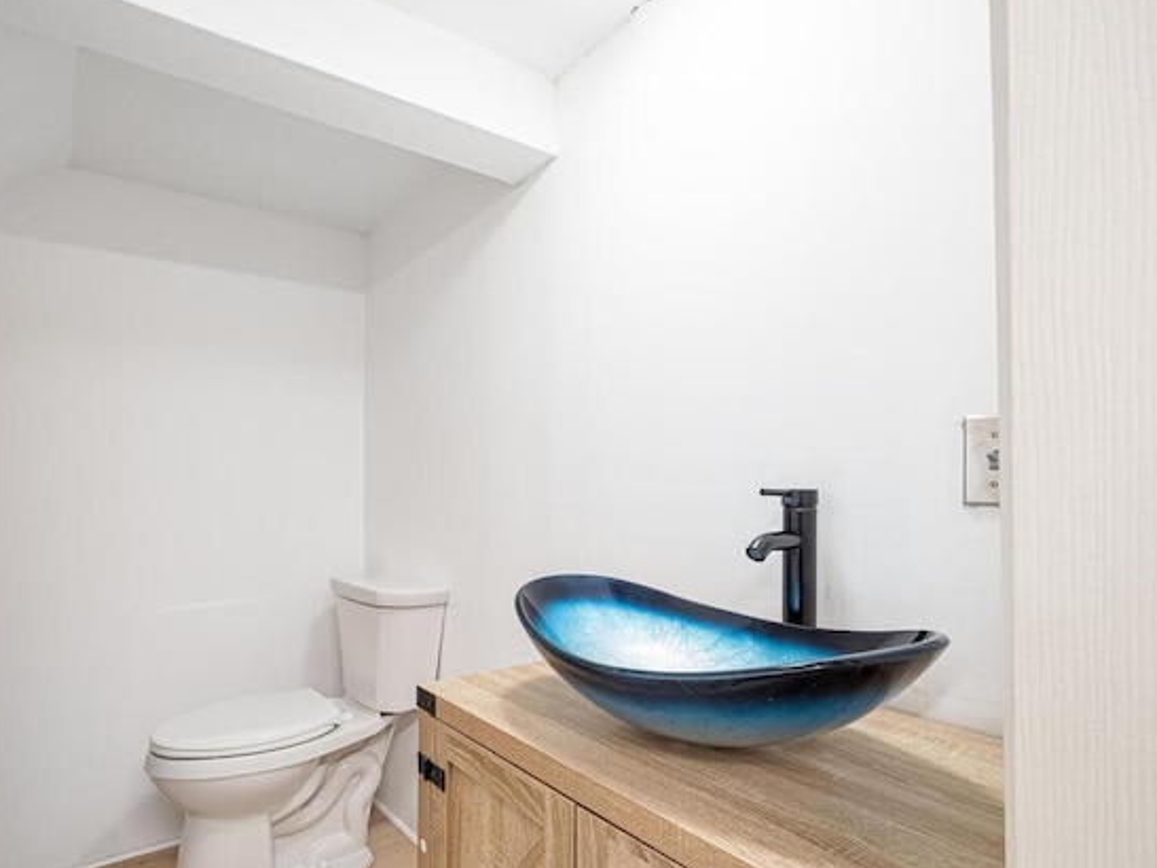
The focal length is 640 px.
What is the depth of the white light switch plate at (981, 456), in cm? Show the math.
Edge pixels: (981, 415), (982, 507)
True size ≈ 12.3 cm
Apparent size = √((982 - 981)² + (507 - 415)²) = 92 px
Distance = focal length · true size / apparent size = 640 · 12.3 / 92 = 85.6 cm
